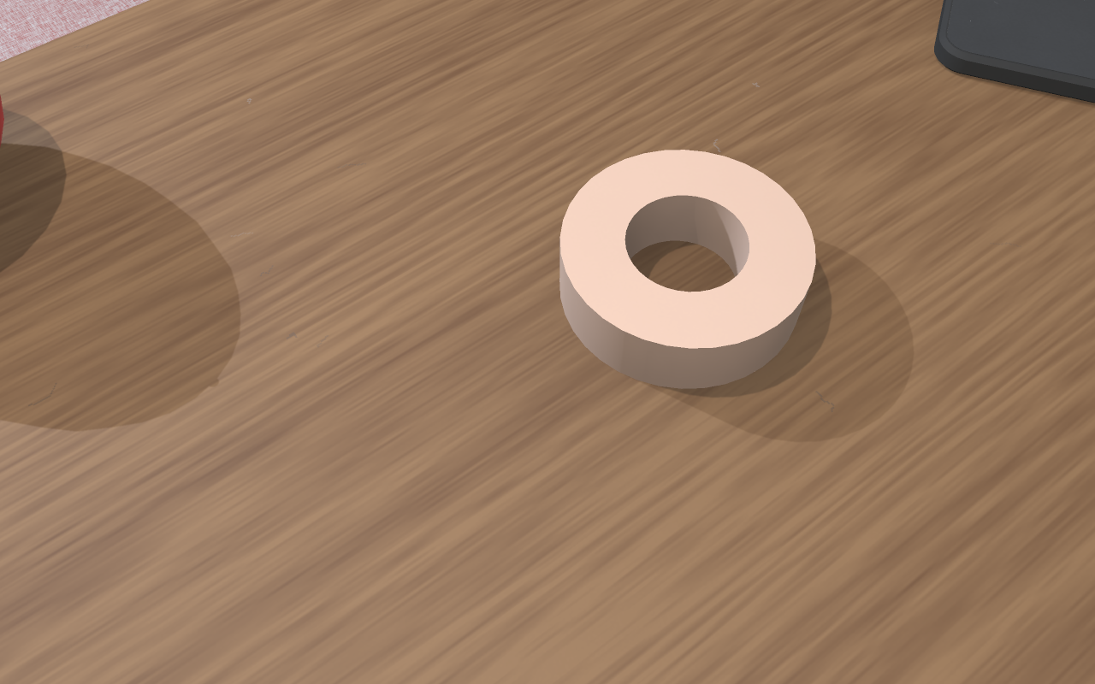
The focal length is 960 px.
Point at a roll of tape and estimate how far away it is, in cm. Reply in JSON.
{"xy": [671, 320], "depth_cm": 23.5}
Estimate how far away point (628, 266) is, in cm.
24.4
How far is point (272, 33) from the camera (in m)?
0.323
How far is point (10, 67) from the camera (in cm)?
31.4
